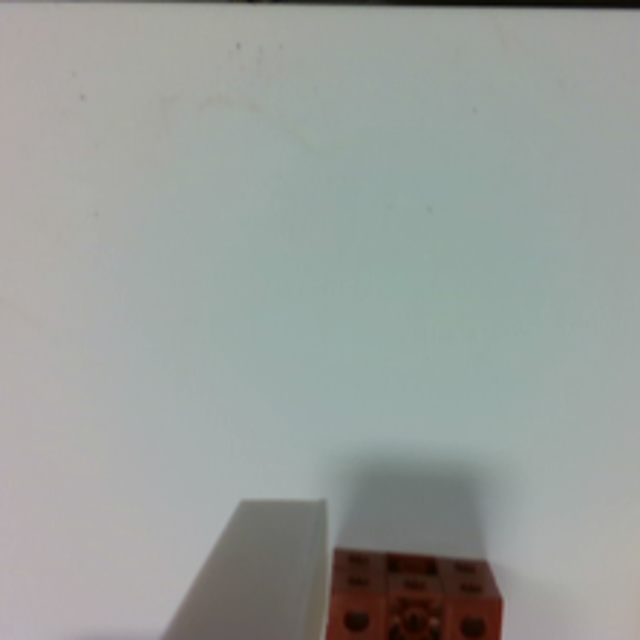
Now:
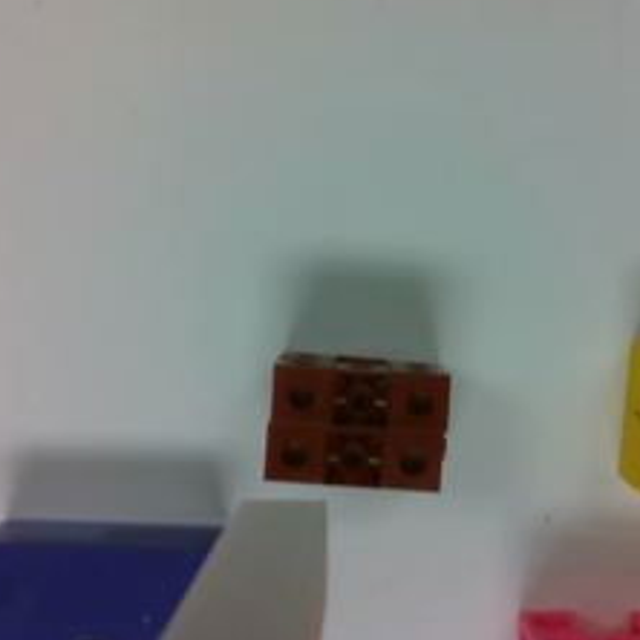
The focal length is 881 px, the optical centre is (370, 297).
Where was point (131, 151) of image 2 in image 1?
[186, 355]
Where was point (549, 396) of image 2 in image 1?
[594, 591]
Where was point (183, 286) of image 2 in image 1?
[236, 486]
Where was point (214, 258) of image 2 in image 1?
[266, 457]
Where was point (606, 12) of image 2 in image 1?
out of view
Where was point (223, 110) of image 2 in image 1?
[275, 316]
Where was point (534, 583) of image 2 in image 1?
out of view
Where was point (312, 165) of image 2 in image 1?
[362, 367]
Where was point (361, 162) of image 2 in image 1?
[410, 364]
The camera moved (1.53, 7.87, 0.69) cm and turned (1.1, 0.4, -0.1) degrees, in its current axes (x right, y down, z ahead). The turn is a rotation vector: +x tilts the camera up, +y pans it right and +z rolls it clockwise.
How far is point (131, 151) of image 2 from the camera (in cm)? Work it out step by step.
In image 1: (186, 355)
Lens distortion: small
Corrected for the turn = (186, 355) rotated by (-1.1, -0.4, 0.1) degrees = (179, 372)
Shift in y = 372 - 151 = 221 px
Pixels from centre = 372 - 297 = 75 px
Depth = (focal length * move down - pixels from centre * move ahead) / shift = (881 * 7.87 - 75 * 0.69) / 221 = (6933.47 - 51.75) / 221 = 6881.72 / 221 = 31.1 cm
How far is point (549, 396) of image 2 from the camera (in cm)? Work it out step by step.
In image 1: (594, 591)
Lens distortion: small
Corrected for the turn = (594, 591) rotated by (-1.1, -0.4, 0.1) degrees = (588, 610)
Shift in y = 610 - 396 = 214 px
Pixels from centre = 610 - 297 = 313 px
Depth = (focal length * move down - pixels from centre * move ahead) / shift = (881 * 7.87 - 313 * 0.69) / 214 = (6933.47 - 215.97) / 214 = 6717.5 / 214 = 31.4 cm
